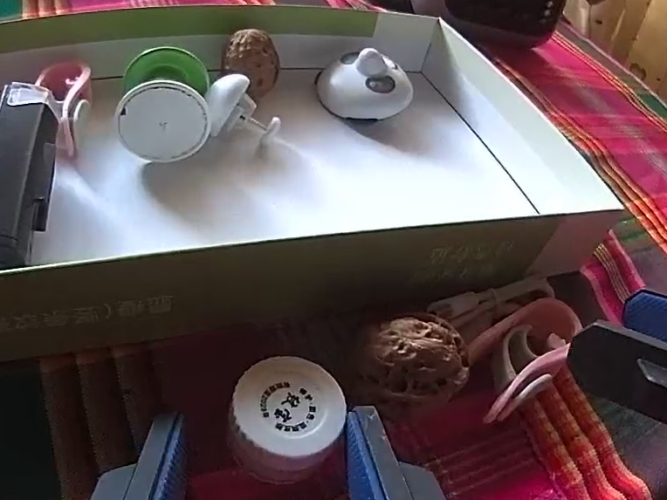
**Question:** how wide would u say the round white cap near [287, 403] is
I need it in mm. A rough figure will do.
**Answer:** 25

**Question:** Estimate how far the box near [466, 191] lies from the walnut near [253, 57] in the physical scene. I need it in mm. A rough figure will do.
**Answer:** 103

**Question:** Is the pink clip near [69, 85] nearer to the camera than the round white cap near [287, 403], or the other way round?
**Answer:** round white cap

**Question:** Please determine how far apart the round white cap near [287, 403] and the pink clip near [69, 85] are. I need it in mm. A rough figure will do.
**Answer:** 152

